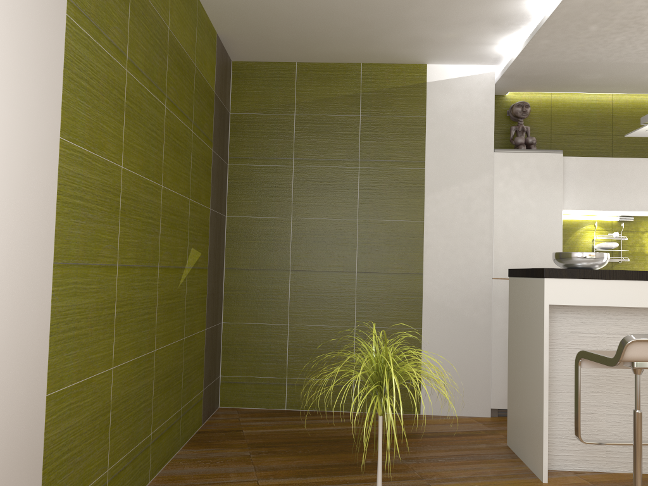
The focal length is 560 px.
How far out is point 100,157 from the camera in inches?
84.8

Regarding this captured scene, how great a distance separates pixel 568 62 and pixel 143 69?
3088mm

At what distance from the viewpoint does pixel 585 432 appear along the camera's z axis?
10.4ft

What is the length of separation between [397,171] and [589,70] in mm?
1631

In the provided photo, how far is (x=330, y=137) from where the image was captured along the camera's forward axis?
4460 mm

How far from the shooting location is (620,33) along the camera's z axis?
3611 millimetres

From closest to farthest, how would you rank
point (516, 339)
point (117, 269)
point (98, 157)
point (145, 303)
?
point (98, 157) → point (117, 269) → point (145, 303) → point (516, 339)

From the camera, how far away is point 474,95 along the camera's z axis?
4.44 meters

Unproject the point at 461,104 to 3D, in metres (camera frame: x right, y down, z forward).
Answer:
(1.08, -1.10, 4.44)

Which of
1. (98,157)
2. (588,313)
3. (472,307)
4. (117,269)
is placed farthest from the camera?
(472,307)

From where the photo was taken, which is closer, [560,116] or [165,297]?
[165,297]

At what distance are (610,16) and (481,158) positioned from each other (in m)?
1.34

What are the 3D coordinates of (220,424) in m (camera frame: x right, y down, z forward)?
(-0.72, 1.26, 3.91)

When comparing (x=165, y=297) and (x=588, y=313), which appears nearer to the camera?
(x=165, y=297)

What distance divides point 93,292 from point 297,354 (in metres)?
2.45

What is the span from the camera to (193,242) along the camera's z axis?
3506 mm

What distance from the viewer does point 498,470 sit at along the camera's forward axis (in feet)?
10.3

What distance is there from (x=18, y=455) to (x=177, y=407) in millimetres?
1636

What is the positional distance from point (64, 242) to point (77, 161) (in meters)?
0.29

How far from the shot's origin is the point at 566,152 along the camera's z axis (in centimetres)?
486

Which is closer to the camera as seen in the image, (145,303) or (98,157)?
(98,157)

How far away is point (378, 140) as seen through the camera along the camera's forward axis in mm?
4444

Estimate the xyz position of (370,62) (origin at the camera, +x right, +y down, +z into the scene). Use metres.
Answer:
(0.37, -1.43, 4.47)
